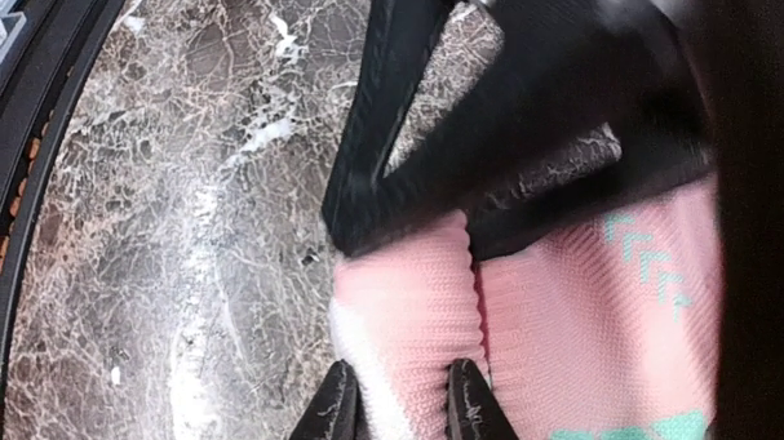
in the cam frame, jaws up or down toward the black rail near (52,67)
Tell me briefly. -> Needs to go up.
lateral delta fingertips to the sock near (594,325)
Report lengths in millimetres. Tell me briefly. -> I'd say 52 millimeters right.
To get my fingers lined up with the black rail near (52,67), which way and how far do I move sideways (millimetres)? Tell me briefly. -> Probably 152 millimeters left.
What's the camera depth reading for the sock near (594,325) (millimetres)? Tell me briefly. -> About 107 millimeters from the camera.
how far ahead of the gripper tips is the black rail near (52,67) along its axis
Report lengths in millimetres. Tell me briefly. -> 88 millimeters.
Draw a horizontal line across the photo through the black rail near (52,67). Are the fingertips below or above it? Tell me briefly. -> The fingertips appear below the black rail near (52,67) in the photo.
